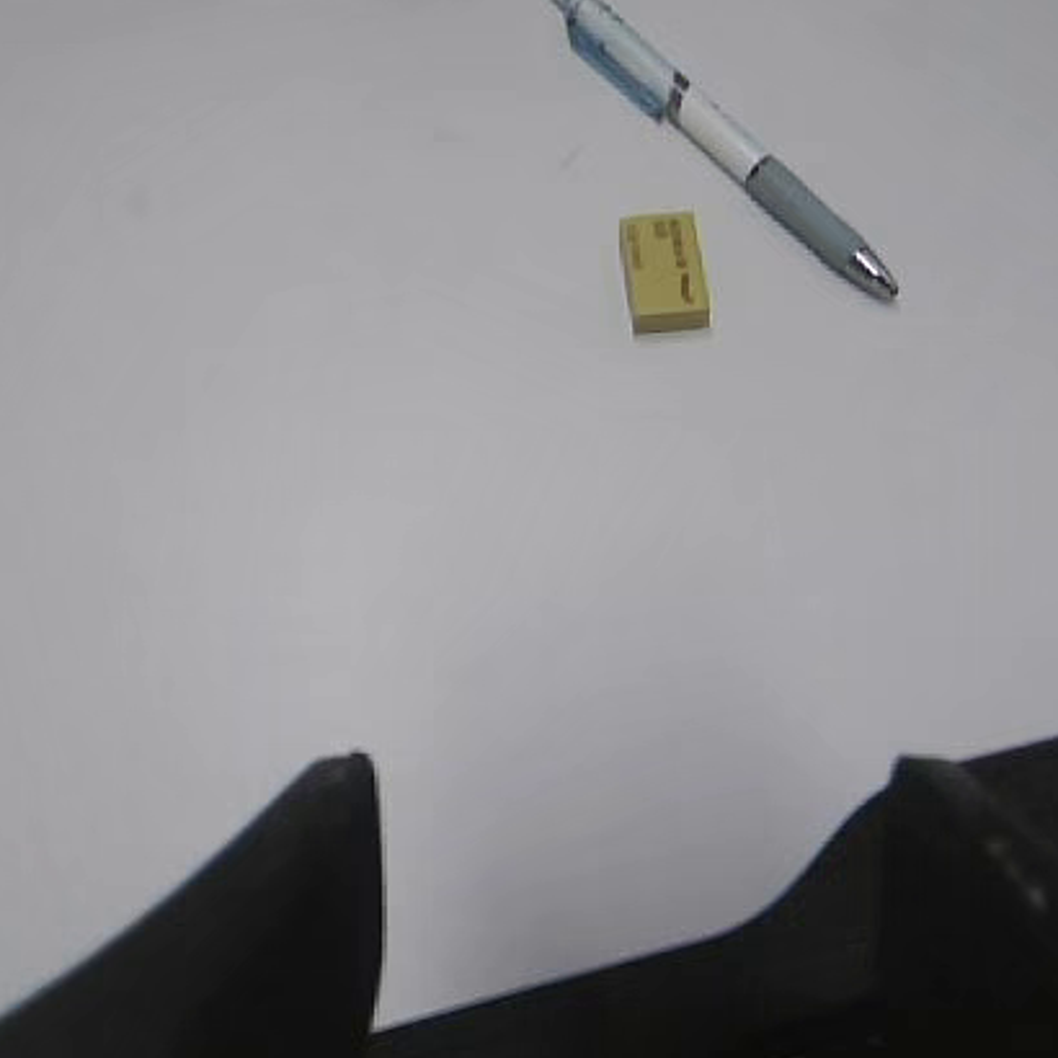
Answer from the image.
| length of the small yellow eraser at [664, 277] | 3 centimetres |
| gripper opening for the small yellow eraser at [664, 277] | 2 centimetres |
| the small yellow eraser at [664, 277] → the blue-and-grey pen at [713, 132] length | 5 centimetres |
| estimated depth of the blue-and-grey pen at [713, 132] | 38 centimetres |
